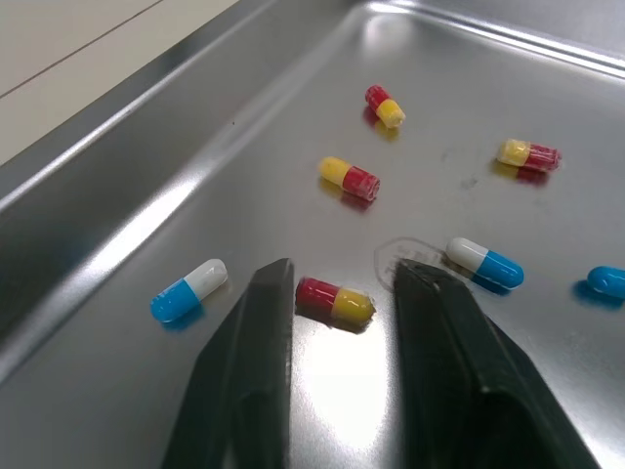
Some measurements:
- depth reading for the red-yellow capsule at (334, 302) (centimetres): 10
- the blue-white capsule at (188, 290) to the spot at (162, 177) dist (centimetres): 4
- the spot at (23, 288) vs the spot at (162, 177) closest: spot at (23, 288)
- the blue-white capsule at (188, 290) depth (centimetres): 10
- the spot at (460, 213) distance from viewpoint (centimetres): 12
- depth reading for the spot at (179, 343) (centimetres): 9
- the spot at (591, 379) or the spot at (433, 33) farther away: spot at (433, 33)
